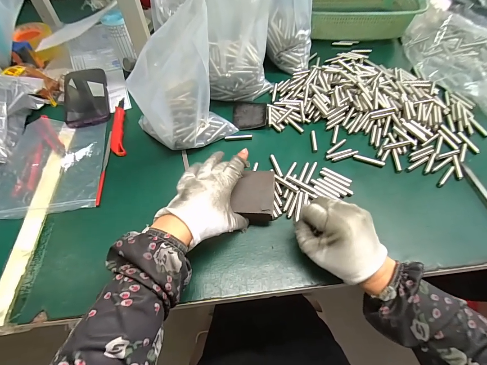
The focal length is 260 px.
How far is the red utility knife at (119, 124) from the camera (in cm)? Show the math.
Opposite edges: (122, 98), (124, 156)
Actual size parallel to the image plane ≈ 10.7 cm
Size in pixels = √((124 − 122)² + (156 − 98)²) = 58 px
Distance = focal length × actual size ÷ size in pixels = 260 × 10.7 ÷ 58 = 48.0 cm
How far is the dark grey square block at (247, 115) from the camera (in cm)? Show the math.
Opposite edges: (232, 116), (266, 115)
Actual size parallel to the image plane ≈ 6.4 cm
Size in pixels = √((266 − 232)² + (116 − 115)²) = 34 px
Distance = focal length × actual size ÷ size in pixels = 260 × 6.4 ÷ 34 = 48.9 cm
